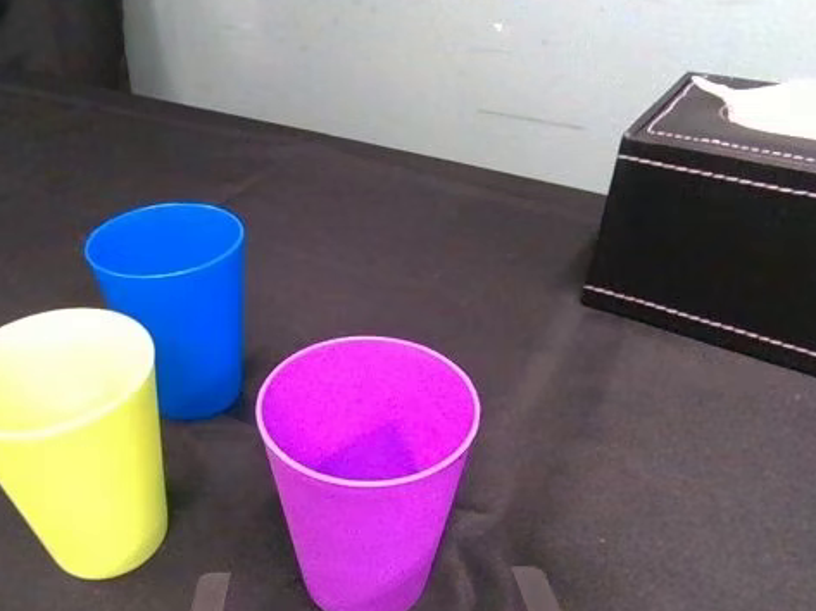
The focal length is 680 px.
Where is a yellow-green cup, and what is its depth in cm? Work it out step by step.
Position in the image: (50, 394)
Edge pixels: (9, 323), (165, 533)
Span in pixels = √((165 - 9)² + (533 - 323)²) = 262 px
Actual span ≈ 9.3 cm
Distance from the camera = focal length · actual span / span in pixels = 680 · 9.3 / 262 = 24.1 cm
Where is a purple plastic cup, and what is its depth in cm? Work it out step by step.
Position in the image: (364, 416)
Edge pixels: (309, 589), (392, 338)
Span in pixels = √((392 - 309)² + (589 - 338)²) = 264 px
Actual span ≈ 8.7 cm
Distance from the camera = focal length · actual span / span in pixels = 680 · 8.7 / 264 = 22.4 cm
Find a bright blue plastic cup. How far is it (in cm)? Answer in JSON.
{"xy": [173, 299], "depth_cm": 26.1}
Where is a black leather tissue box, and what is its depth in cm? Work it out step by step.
Position in the image: (737, 239)
Edge pixels: (722, 344), (786, 137)
Span in pixels = √((786 - 722)² + (344 - 137)²) = 217 px
Actual span ≈ 10.0 cm
Distance from the camera = focal length · actual span / span in pixels = 680 · 10.0 / 217 = 31.3 cm
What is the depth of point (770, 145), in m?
0.302
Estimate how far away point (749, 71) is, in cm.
60.7
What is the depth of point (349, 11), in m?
0.802
